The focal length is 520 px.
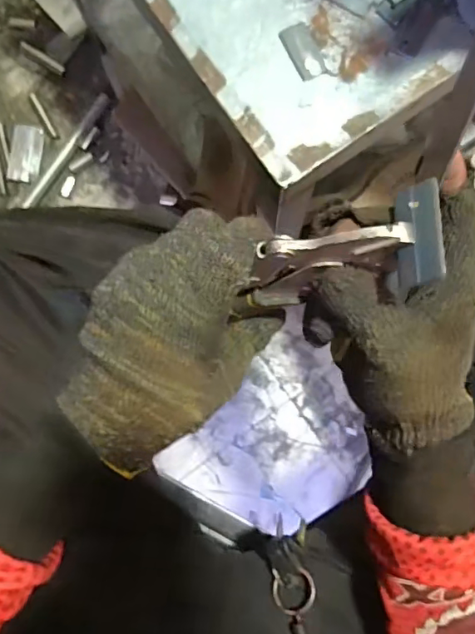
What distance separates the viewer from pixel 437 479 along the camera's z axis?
0.992 ft

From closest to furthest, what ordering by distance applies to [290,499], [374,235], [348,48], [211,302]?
[374,235] < [211,302] < [348,48] < [290,499]

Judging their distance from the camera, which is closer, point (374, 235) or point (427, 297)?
point (374, 235)

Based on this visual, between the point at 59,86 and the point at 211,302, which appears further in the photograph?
the point at 59,86

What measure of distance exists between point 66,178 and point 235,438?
554 mm

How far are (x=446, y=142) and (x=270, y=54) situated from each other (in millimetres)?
238

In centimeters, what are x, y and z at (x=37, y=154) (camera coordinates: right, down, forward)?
(-36.5, -29.8, 96.1)

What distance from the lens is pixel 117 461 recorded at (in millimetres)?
290

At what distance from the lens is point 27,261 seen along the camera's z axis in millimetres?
445

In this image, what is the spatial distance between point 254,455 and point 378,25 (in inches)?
27.03

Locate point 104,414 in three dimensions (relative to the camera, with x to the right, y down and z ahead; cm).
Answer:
(-7.0, 5.1, 28.5)

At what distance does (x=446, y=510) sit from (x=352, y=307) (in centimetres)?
13.9

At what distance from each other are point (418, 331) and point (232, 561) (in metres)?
0.269

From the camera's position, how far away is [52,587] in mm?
402

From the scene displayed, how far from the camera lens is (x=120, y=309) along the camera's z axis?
11.41 inches

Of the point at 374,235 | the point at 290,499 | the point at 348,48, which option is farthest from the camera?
the point at 290,499

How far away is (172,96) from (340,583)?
704 mm

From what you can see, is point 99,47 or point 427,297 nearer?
point 427,297

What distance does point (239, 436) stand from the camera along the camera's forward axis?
91.3 centimetres

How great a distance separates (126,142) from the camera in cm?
96.5

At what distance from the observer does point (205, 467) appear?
2.962 feet

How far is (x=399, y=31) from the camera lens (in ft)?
1.402

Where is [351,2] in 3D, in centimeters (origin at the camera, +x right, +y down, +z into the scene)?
(9.8, -27.1, 43.3)
